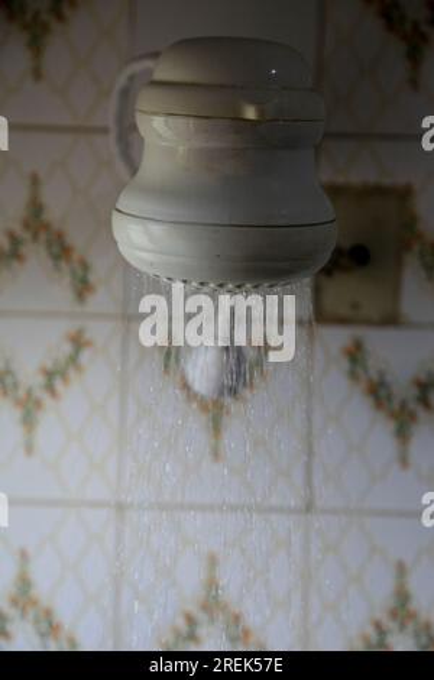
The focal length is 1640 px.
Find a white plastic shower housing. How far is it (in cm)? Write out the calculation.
Location: (226, 168)
Endpoints: (220, 284), (235, 38)
Apparent size = √((235 − 220)² + (284 − 38)²) = 246 px
Real size ≈ 16.6 cm
Depth = focal length × real size ÷ apparent size = 1640 × 16.6 ÷ 246 = 110.7 cm
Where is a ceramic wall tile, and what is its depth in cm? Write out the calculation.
Location: (216, 430)
Endpoints: (126, 421), (308, 440)
Apparent size = √((308 − 126)² + (440 − 421)²) = 183 px
Real size ≈ 14.6 cm
Depth = focal length × real size ÷ apparent size = 1640 × 14.6 ÷ 183 = 130.8 cm
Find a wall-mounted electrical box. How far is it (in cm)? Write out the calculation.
Location: (365, 255)
Endpoints: (352, 323), (379, 185)
Apparent size = √((379 − 352)² + (323 − 185)²) = 141 px
Real size ≈ 11.0 cm
Depth = focal length × real size ÷ apparent size = 1640 × 11.0 ÷ 141 = 127.9 cm
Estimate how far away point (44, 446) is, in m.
1.321
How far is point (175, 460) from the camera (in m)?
1.312
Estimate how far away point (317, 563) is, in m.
1.326
